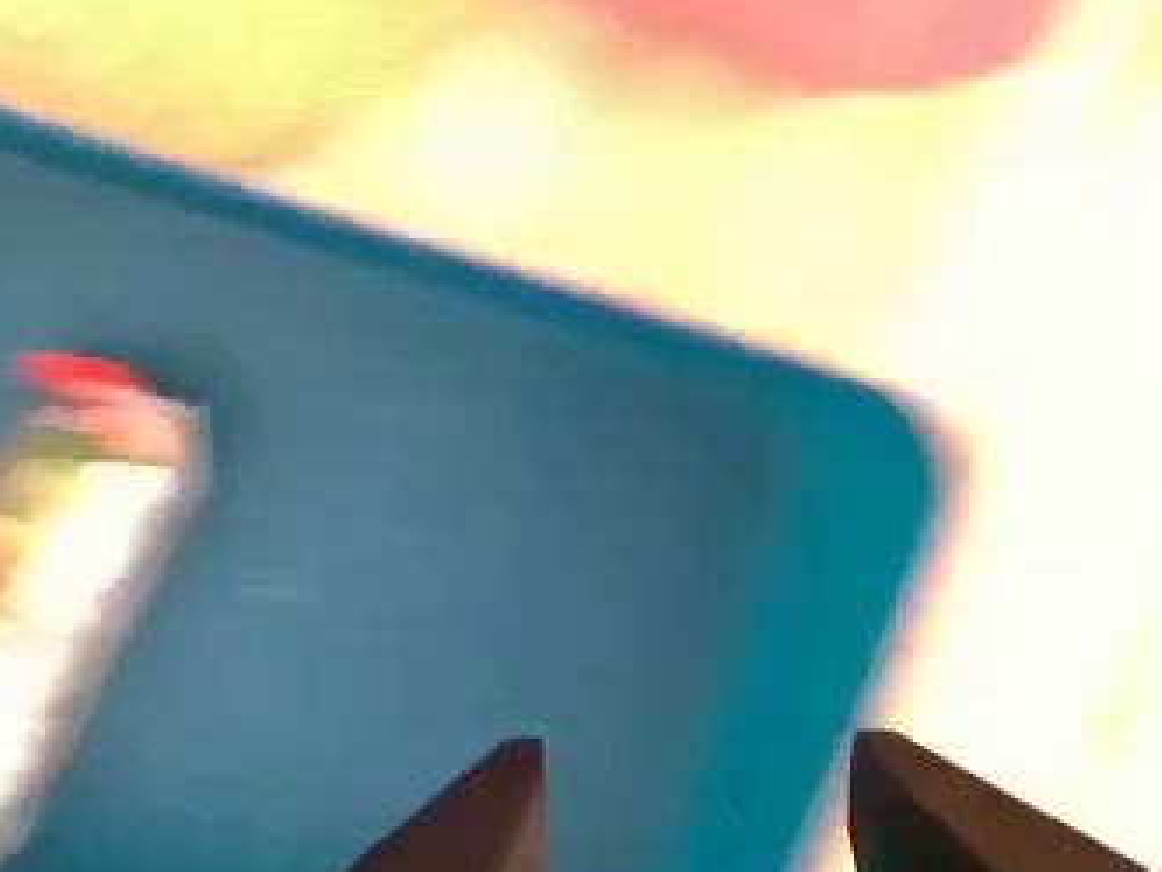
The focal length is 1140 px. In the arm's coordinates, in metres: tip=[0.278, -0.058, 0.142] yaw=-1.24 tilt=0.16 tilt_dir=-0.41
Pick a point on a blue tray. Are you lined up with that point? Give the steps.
Blue tray: at (505, 457)
Where the gripper would land: (560, 508)
Offset right in the picture ≈ -0.012 m
Offset up in the picture ≈ 0.011 m
Picture right, in the arm's axes = (cos(yaw), sin(yaw)) = (cos(-1.24), sin(-1.24)) = (0.325, -0.946)
Picture up, in the arm's axes = (-sin(yaw), cos(yaw)) = (0.946, 0.325)
Move = offset right * picture right + offset up * picture up = -0.012 * (0.325, -0.946) + 0.011 * (0.946, 0.325) = (0.007, 0.015) m
Goal = tip + move = (0.278, -0.058) + (0.007, 0.015) = (0.285, -0.043) m
Length of the move = sqrt(0.007^2 + 0.015^2) = 0.017 m
Lined up (within 0.02 m)? 0.017 < 0.02, so yes
